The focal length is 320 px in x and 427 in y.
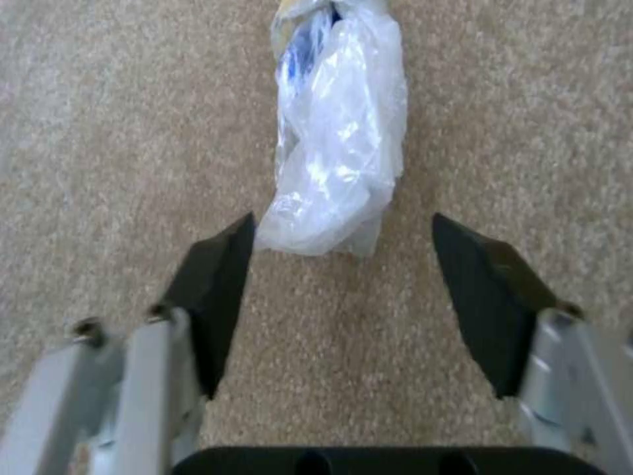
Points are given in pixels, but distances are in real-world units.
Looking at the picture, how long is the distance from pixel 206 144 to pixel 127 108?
0.075 meters

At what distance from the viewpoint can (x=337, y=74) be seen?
13.5cm

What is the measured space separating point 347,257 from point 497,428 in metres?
0.084

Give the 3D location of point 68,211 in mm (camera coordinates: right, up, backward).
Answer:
(-162, 13, -207)

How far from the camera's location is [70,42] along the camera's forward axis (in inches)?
10.79

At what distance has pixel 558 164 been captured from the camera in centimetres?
15.0

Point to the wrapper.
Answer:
(336, 132)

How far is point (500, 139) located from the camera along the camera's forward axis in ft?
0.526

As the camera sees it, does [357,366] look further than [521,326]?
Yes

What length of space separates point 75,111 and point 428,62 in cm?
25.3

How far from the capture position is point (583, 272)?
0.441 feet

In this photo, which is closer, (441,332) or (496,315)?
(496,315)

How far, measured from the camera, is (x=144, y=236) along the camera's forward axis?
188 millimetres

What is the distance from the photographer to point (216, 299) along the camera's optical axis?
0.087 m

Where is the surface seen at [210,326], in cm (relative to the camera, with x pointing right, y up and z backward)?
(-2.7, -1.7, -8.1)

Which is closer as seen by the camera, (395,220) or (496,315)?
(496,315)

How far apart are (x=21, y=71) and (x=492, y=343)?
383mm

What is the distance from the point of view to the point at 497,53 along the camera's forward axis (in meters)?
0.174
